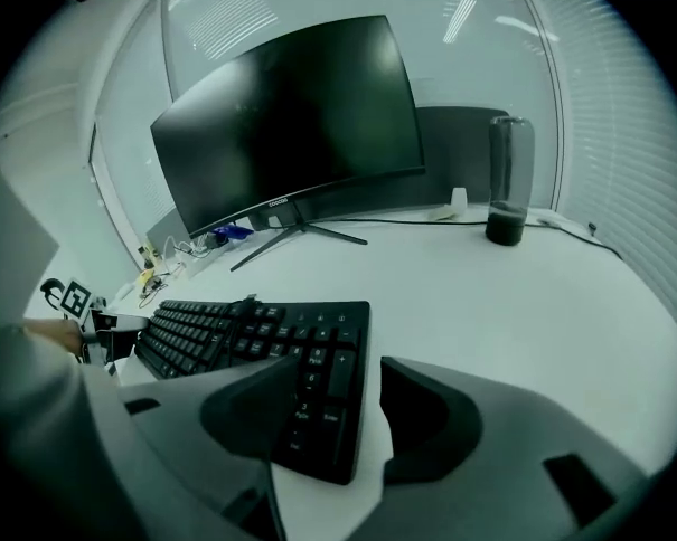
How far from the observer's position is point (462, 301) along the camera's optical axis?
0.555 feet

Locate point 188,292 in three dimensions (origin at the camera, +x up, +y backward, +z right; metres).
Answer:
(-0.057, -0.358, -0.398)

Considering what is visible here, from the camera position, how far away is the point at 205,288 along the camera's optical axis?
13.62 inches

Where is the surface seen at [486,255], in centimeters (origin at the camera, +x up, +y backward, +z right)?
(2.4, -21.3, 22.8)

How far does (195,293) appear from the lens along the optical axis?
343 mm

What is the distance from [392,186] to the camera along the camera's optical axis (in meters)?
0.39

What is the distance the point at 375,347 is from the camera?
157mm

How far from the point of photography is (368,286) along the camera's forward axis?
0.23 m

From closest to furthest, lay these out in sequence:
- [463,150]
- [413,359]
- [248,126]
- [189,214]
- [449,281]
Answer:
[413,359]
[449,281]
[248,126]
[463,150]
[189,214]

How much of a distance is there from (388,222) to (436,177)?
6.75 inches

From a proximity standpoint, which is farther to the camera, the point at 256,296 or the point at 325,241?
the point at 325,241

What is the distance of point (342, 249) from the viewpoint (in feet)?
1.07

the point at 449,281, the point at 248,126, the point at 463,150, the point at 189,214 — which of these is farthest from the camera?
the point at 189,214

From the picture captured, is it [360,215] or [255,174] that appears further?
[360,215]

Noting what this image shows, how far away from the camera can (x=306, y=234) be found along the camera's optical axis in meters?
0.44

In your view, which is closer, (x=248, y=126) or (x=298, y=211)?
(x=248, y=126)

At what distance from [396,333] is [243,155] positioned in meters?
0.41

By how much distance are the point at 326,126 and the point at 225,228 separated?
42.4 cm

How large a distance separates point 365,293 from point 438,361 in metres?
0.12

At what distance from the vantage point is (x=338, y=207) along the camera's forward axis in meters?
0.46

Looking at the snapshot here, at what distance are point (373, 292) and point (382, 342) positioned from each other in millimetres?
73

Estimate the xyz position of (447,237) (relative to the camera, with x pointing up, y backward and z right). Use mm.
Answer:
(60, -275, 197)

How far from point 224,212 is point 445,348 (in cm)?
48.1
